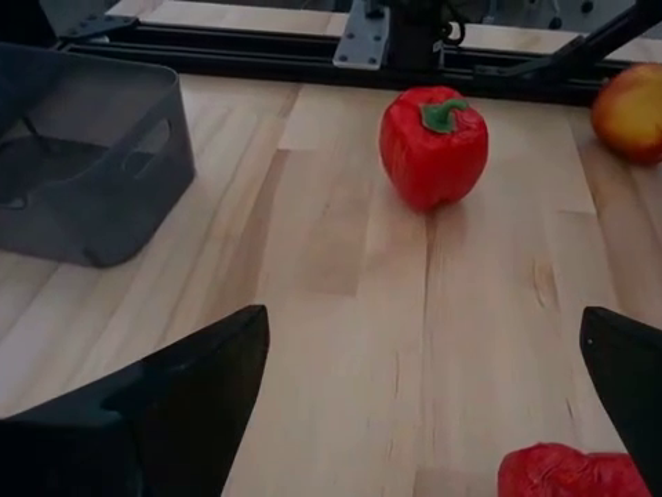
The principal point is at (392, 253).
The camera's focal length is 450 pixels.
Could you estimate how far the red bell pepper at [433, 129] is from the gripper's fingertips in each direction? Please give signed x, y, z in m, where the axes are x right, y up, z forward. (0.019, 0.104, 0.197)
